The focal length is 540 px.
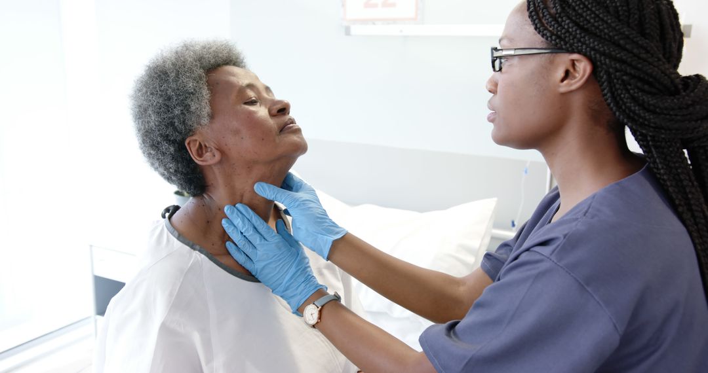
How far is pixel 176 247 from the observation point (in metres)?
1.13

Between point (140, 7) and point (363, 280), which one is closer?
point (363, 280)

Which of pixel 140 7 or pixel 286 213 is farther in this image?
pixel 140 7

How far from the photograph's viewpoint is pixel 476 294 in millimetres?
1251

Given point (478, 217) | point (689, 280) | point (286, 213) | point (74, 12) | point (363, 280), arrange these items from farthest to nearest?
point (74, 12) → point (478, 217) → point (286, 213) → point (363, 280) → point (689, 280)

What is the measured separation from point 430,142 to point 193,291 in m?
1.25

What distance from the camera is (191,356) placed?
3.56ft

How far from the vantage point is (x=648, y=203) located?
0.84 meters

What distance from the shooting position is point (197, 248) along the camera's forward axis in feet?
3.75

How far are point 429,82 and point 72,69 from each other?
1.54m

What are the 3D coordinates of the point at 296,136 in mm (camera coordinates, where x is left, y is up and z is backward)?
(128, 112, -1205)

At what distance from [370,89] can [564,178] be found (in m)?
1.32

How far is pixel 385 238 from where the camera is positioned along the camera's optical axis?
194 cm

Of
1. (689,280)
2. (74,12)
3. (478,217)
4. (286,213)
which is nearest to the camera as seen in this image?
(689,280)

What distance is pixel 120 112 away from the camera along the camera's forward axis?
8.07 ft

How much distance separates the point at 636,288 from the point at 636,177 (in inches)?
7.9

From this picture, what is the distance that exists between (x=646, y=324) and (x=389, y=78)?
152 centimetres

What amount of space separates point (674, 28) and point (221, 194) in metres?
0.94

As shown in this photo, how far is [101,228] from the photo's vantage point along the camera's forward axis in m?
2.27

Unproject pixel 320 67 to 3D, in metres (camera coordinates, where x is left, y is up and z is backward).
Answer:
(0.14, 0.50, -2.27)

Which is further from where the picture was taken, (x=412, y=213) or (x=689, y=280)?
(x=412, y=213)

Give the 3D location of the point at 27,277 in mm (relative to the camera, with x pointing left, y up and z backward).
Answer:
(1393, -391, -2309)

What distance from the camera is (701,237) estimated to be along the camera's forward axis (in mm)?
850
